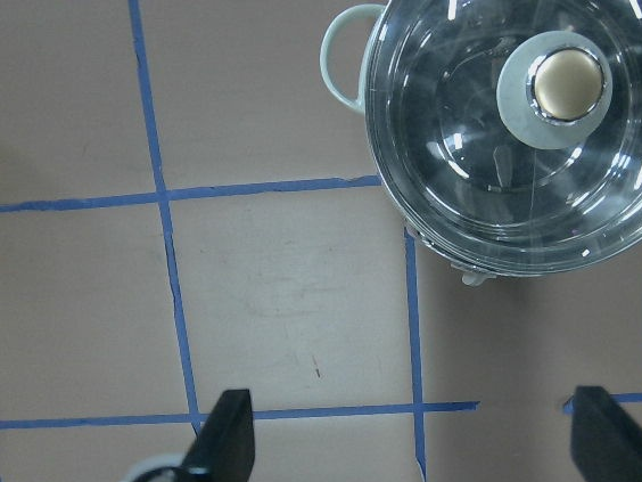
Which way is the pot at [455, 245] from the fingertips, left or right, and how far in cm? Count right as positive. +4.2
What advance is still needed to bring the fingertips level with the pot at [455, 245] in cm? 23.1
